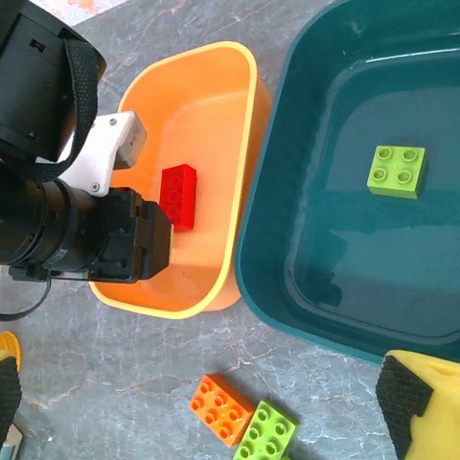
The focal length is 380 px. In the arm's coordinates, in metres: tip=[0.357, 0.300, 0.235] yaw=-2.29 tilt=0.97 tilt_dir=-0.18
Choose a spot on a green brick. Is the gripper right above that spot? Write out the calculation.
Green brick: pixel (398, 167)
Where the gripper would land: (358, 360)
Error right in the picture ~ 0.034 m
Error up in the picture ~ 0.128 m
Picture right, in the arm's axes = (cos(yaw), sin(yaw)) = (cos(-2.29), sin(-2.29)) = (-0.659, -0.752)
Picture up, in the arm's axes = (-sin(yaw), cos(yaw)) = (0.752, -0.659)
Move = error right * picture right + error up * picture up = 0.034 * (-0.659, -0.752) + 0.128 * (0.752, -0.659) = (0.074, -0.110) m
New position = tip + move = (0.357, 0.300) + (0.074, -0.110) = (0.431, 0.190) m
Distance to move = sqrt(0.074**2 + (-0.110)**2) = 0.133 m
Lined up (within 0.02 m)? 0.133 >= 0.02, so no
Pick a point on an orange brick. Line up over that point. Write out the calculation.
Orange brick: pixel (217, 402)
Where the gripper would land: (358, 360)
Error right in the picture ~ -0.124 m
Error up in the picture ~ -0.033 m
Picture right, in the arm's axes = (cos(yaw), sin(yaw)) = (cos(-2.29), sin(-2.29)) = (-0.659, -0.752)
Picture up, in the arm's axes = (-sin(yaw), cos(yaw)) = (0.752, -0.659)
Move = error right * picture right + error up * picture up = -0.124 * (-0.659, -0.752) + (-0.033) * (0.752, -0.659) = (0.057, 0.115) m
New position = tip + move = (0.357, 0.300) + (0.057, 0.115) = (0.414, 0.415) m
Distance to move = sqrt(0.057**2 + 0.115**2) = 0.128 m
Already lined up (within 0.02 m)? 0.128 >= 0.02, so no
